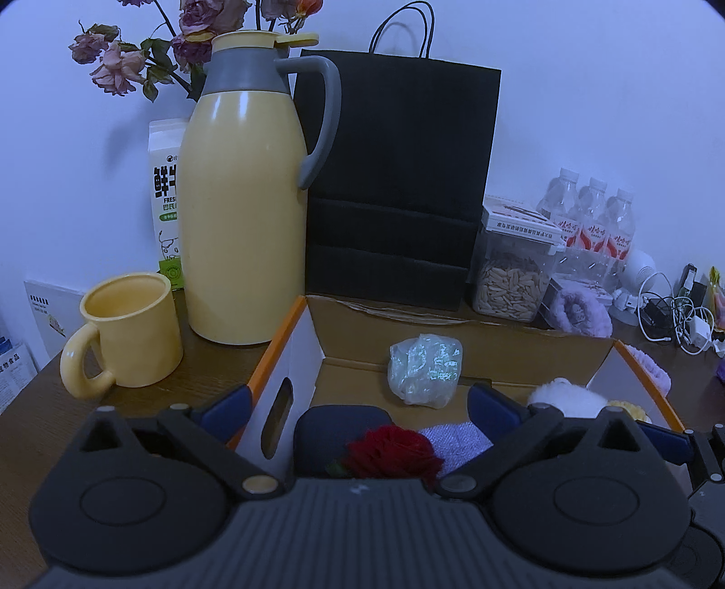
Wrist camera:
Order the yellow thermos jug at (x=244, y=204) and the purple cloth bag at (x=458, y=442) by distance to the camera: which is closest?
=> purple cloth bag
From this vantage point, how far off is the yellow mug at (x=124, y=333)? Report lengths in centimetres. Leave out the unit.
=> 24
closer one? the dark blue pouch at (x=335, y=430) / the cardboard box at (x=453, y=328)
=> dark blue pouch
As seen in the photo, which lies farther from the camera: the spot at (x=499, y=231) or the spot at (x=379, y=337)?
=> spot at (x=499, y=231)
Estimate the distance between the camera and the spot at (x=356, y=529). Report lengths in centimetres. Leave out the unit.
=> 5
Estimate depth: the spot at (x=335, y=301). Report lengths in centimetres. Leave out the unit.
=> 30
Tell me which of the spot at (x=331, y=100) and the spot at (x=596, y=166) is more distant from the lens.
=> spot at (x=596, y=166)
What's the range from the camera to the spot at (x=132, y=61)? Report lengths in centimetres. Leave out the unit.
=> 25
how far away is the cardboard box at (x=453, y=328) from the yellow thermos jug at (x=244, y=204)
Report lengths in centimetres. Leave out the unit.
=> 22
